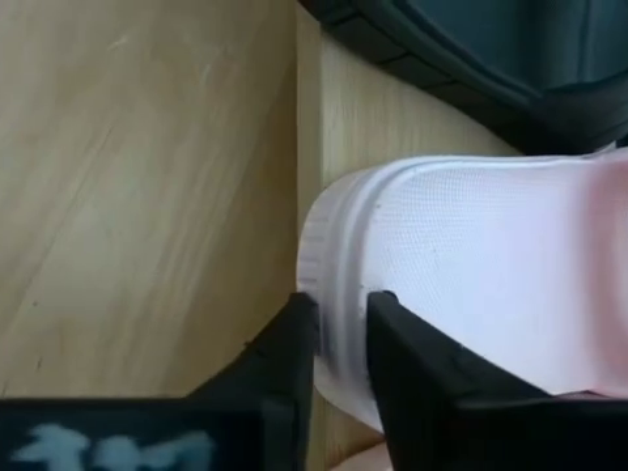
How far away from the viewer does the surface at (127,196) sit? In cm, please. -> I'd say 13.0 cm.
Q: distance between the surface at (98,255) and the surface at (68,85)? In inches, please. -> Approximately 2.0 in.
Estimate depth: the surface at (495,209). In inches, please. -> Roughly 5.6 in from the viewpoint.
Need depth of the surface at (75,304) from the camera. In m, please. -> The surface at (75,304) sits about 0.119 m away.
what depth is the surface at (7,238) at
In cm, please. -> Somewhere near 11.0 cm.
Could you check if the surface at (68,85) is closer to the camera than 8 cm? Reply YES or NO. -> NO
